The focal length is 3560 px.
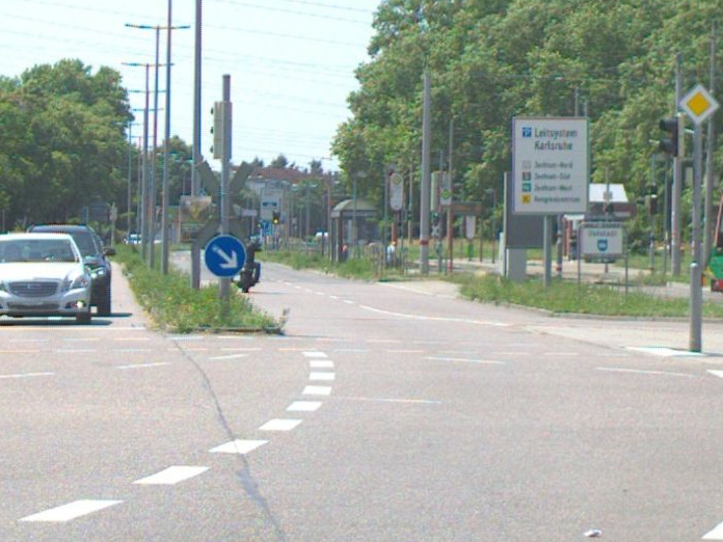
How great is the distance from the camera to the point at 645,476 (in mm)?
22325

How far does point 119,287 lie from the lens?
5633 centimetres

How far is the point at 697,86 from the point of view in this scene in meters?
47.2

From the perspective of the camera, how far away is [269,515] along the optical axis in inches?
719

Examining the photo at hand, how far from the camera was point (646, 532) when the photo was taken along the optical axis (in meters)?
18.1

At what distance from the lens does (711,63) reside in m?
47.0
